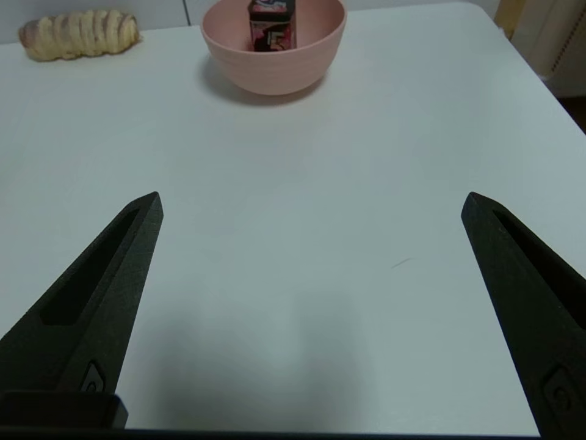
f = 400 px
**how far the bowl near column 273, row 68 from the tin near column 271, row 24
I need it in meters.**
0.058

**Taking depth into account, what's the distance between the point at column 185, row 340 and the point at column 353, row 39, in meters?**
0.422

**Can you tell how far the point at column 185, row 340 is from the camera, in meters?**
0.270

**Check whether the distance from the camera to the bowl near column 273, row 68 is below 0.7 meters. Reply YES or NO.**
YES

